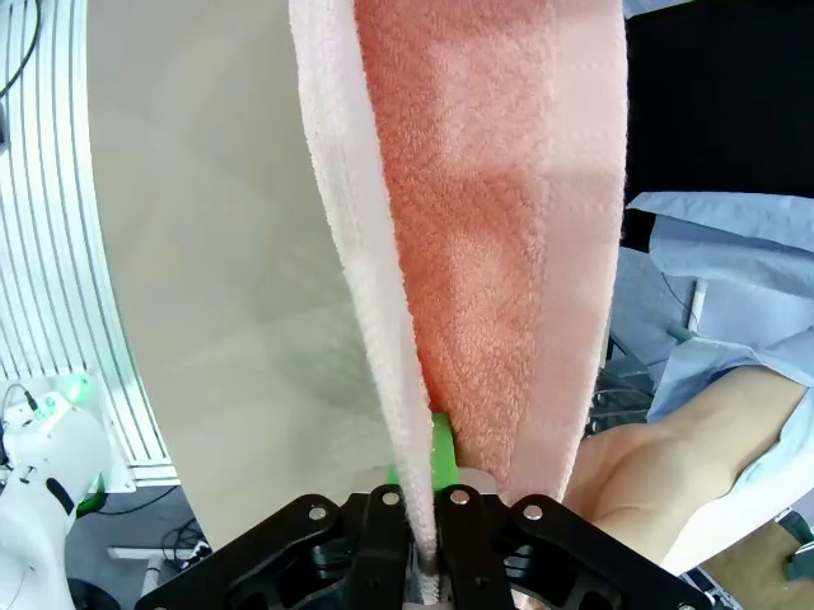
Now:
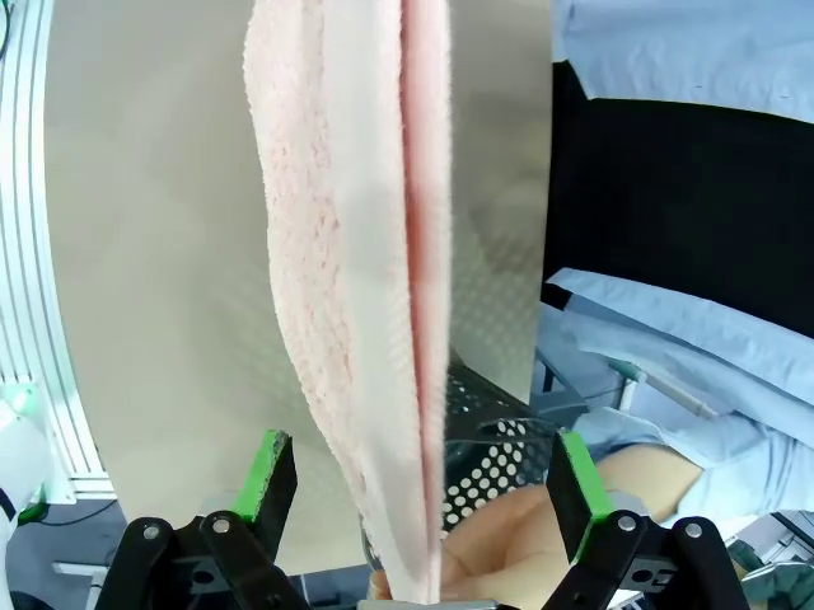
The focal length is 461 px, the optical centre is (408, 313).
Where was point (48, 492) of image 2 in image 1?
[107, 481]
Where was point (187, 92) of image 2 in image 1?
[240, 62]
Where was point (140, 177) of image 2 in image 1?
[196, 152]
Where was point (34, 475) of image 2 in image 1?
[92, 466]
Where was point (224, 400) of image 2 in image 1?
[293, 379]
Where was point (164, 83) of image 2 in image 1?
[215, 54]
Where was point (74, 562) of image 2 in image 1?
[130, 546]
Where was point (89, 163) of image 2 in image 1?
[139, 142]
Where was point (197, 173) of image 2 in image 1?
[257, 145]
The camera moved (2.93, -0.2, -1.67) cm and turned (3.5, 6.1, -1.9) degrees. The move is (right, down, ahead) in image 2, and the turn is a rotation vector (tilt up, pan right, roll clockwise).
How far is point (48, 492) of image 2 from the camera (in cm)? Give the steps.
Same point in image 1: (107, 481)
Lens distortion: too large to triangulate
Estimated depth ≈ 58.2 cm
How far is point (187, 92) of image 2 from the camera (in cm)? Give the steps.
Same point in image 1: (240, 62)
Lens distortion: too large to triangulate
Estimated depth ≈ 39.4 cm
